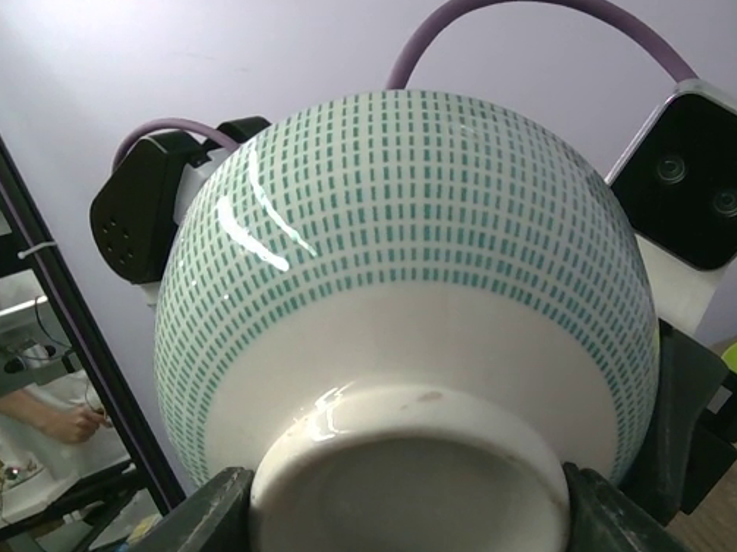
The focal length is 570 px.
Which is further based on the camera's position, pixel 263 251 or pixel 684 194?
pixel 684 194

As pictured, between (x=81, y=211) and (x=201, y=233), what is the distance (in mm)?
770

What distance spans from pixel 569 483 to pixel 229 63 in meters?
0.75

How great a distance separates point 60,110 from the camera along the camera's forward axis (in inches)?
29.92

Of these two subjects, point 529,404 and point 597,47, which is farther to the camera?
point 597,47

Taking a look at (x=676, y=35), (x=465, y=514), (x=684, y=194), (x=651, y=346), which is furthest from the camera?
(x=676, y=35)

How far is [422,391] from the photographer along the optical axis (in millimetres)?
77

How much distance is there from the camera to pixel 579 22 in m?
0.73

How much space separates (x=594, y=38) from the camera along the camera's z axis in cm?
72.8

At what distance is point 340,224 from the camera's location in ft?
0.28

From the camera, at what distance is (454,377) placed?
80 millimetres

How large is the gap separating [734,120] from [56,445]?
1.44 meters

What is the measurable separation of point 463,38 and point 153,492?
74.4 centimetres

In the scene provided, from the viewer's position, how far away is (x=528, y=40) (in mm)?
730

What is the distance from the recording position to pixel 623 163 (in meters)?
0.17

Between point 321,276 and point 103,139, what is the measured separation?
0.78m

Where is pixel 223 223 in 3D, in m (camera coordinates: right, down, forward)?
(-0.024, -0.009, 0.096)

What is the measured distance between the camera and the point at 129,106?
756 millimetres

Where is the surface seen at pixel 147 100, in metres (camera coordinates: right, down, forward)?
(-0.283, -0.225, 0.755)

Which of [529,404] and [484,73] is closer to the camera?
[529,404]

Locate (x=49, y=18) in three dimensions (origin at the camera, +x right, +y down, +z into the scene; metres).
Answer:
(-0.398, -0.321, 0.742)

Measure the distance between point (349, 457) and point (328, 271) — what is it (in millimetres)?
27

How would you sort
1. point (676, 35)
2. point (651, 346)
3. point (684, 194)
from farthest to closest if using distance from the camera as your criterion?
point (676, 35)
point (684, 194)
point (651, 346)
